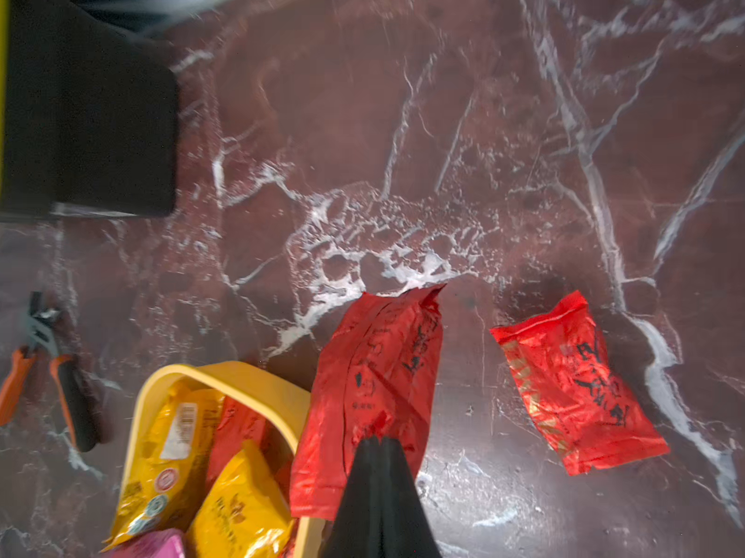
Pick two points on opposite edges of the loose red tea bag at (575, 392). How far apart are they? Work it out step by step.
Actual size ≈ 4.9 cm
Edges: (531, 418), (613, 372)
Size in pixels = sqrt((613 - 531)^2 + (418 - 372)^2) = 94 px
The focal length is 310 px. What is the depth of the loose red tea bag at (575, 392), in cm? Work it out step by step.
Depth = focal length * actual size / size in pixels = 310 * 4.9 / 94 = 16.2 cm
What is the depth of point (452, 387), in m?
0.227
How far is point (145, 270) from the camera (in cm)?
34.4
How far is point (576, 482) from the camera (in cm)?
20.0
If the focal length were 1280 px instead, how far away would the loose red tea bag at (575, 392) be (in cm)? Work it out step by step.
Depth = focal length * actual size / size in pixels = 1280 * 4.9 / 94 = 66.7 cm
